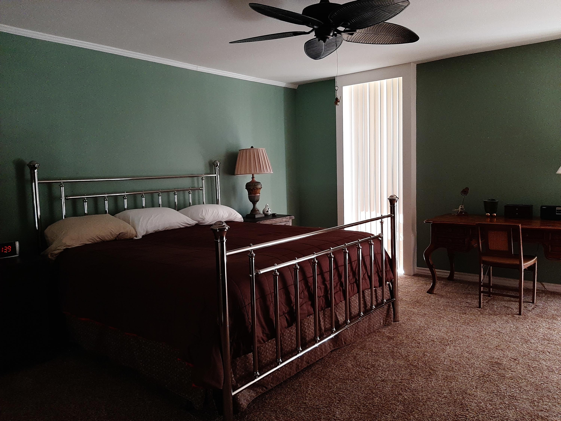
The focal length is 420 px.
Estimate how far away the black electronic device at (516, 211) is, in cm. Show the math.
Opposite edges: (504, 211), (532, 211)
Physical size ≈ 29.3 cm
Size in pixels = 532 - 504 = 28 px
Depth = focal length * physical size / size in pixels = 420 * 29.3 / 28 = 439.5 cm
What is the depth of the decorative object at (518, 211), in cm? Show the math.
Opposite edges: (504, 211), (532, 211)
Physical size ≈ 29.3 cm
Size in pixels = 532 - 504 = 28 px
Depth = focal length * physical size / size in pixels = 420 * 29.3 / 28 = 439.5 cm
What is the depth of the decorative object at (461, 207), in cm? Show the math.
Opposite edges: (463, 188), (462, 215)
Physical size ≈ 30.5 cm
Size in pixels = sqrt((463 - 462)^2 + (215 - 188)^2) = 27 px
Depth = focal length * physical size / size in pixels = 420 * 30.5 / 27 = 474.4 cm
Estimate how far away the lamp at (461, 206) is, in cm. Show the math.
Opposite edges: (463, 188), (461, 215)
Physical size ≈ 30.3 cm
Size in pixels = sqrt((463 - 461)^2 + (215 - 188)^2) = 27 px
Depth = focal length * physical size / size in pixels = 420 * 30.3 / 27 = 471.3 cm
